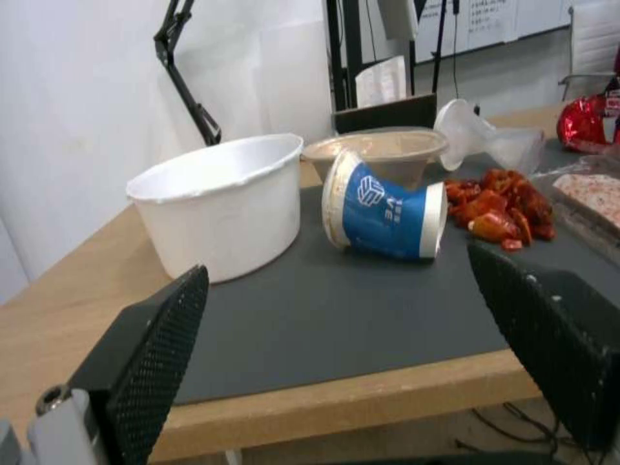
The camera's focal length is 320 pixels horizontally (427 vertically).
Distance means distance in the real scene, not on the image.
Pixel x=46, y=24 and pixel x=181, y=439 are eighty-eight centimetres apart.
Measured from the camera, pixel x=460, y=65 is two hundred seventy-five centimetres away.
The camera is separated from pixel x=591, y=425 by seven centimetres.
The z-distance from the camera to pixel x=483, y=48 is two hundred fifty-seven centimetres.
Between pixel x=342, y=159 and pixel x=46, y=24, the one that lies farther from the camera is pixel x=46, y=24.
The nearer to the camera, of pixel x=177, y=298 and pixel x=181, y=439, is pixel x=177, y=298.
